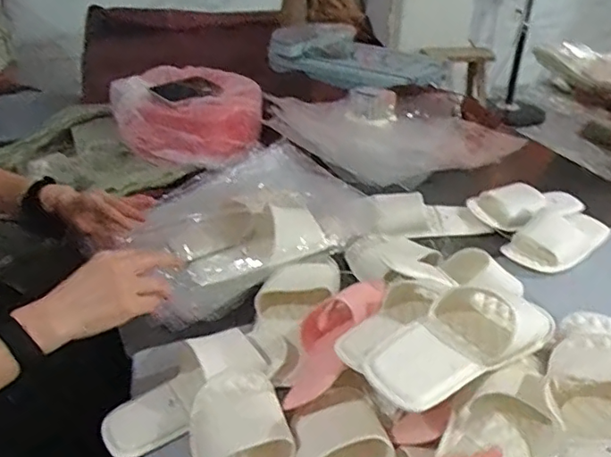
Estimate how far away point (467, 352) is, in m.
0.550
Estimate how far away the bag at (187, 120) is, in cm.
126.2
